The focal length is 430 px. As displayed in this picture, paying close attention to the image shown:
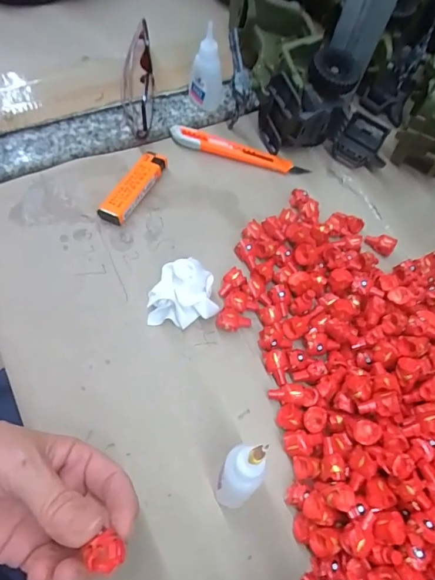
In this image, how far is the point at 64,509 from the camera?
0.662 feet

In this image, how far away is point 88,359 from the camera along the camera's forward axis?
12.19 inches

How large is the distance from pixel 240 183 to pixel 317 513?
0.914 ft

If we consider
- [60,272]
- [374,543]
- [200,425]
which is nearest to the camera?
[374,543]

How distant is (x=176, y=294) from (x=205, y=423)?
9.5 centimetres

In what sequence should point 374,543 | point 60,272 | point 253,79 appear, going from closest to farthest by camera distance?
point 374,543 → point 60,272 → point 253,79

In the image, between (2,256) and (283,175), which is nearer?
(2,256)

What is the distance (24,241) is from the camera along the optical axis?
0.352 metres

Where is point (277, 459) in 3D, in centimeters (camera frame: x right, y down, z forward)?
(4.1, 11.5, 29.1)

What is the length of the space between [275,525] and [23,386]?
0.624 ft

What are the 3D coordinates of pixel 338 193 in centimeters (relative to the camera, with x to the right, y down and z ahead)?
(11.5, -9.2, 40.9)

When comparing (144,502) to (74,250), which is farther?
(74,250)

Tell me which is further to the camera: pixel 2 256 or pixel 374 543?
pixel 2 256

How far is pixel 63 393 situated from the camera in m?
0.297

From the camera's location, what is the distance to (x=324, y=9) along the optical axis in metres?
0.456

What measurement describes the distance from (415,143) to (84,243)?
1.031 ft

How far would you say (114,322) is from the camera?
327mm

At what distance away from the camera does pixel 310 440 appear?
0.282 m

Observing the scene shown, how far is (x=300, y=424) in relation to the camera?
29.0 centimetres

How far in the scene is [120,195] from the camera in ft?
1.209

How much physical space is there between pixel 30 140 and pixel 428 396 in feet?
1.272

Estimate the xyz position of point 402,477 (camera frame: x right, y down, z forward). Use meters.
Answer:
(0.107, 0.108, 0.248)

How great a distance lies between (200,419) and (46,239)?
0.191m
